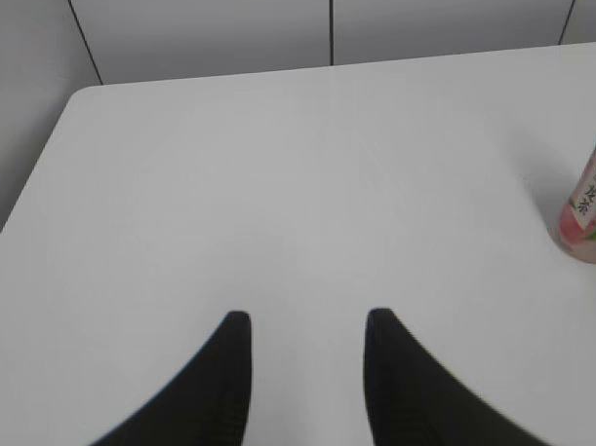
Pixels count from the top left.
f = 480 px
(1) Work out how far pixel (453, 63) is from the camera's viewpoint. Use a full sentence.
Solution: Seen from the camera, pixel (453, 63) lies at a depth of 27.3 inches.
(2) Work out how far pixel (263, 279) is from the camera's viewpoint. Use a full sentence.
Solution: Seen from the camera, pixel (263, 279) lies at a depth of 17.8 inches.
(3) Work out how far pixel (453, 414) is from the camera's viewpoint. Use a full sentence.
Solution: Seen from the camera, pixel (453, 414) lies at a depth of 3.0 inches.
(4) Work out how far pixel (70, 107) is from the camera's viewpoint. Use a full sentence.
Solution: Seen from the camera, pixel (70, 107) lies at a depth of 26.7 inches.
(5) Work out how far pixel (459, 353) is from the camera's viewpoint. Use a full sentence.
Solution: Seen from the camera, pixel (459, 353) lies at a depth of 15.4 inches.
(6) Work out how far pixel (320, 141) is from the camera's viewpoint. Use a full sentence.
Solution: Seen from the camera, pixel (320, 141) lies at a depth of 23.3 inches.
